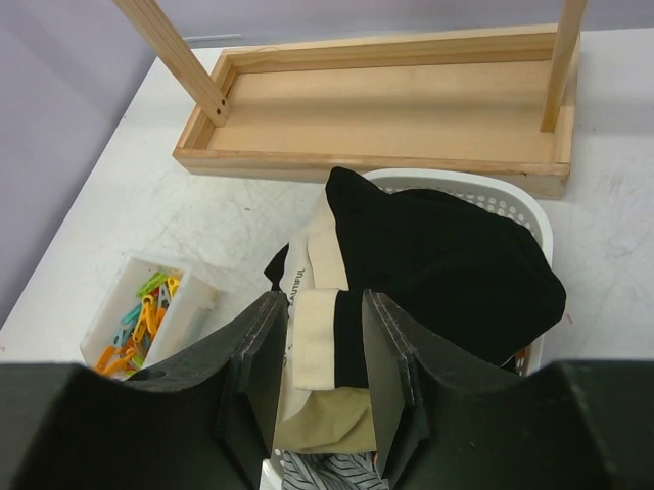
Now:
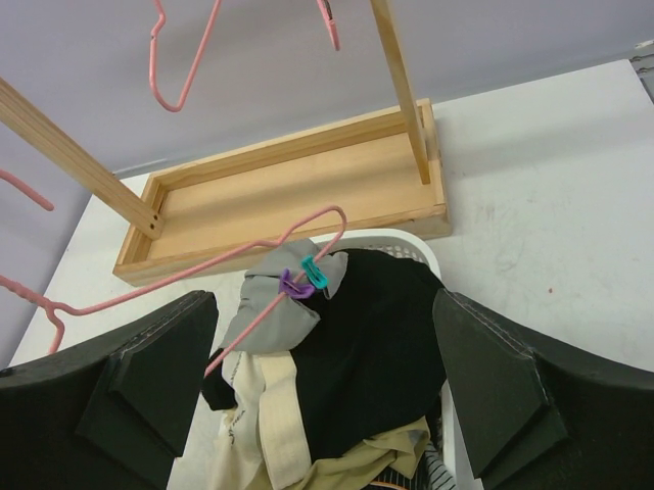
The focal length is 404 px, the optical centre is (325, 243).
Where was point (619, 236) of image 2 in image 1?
out of view
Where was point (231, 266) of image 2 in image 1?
[299, 176]
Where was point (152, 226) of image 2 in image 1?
[219, 111]
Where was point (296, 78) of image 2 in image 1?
out of view
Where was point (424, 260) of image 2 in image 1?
[534, 226]
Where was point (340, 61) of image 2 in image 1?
out of view
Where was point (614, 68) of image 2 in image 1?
out of view
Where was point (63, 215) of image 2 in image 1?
[124, 77]
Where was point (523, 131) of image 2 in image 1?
out of view
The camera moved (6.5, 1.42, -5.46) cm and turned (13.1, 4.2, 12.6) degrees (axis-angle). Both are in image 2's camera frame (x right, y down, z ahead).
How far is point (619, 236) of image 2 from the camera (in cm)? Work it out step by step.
Same point in image 1: out of view, so can't triangulate
Depth ~ 47.1 cm
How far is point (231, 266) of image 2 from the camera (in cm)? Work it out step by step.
Same point in image 1: (299, 176)
Lens distortion: small
With the camera's turn undone = (299, 176) rotated by (-13.1, -4.2, -12.6) degrees = (266, 279)
Shift in x = 266 - 231 = 35 px
Pixels from centre = 266 - 325 = -59 px
Depth = (focal length * move right - pixels from centre * move ahead) / shift = (404 * 6.5 - (-59) * (-5.46)) / 35 = (2626 - 322.14) / 35 = 2303.86 / 35 = 65.8 cm
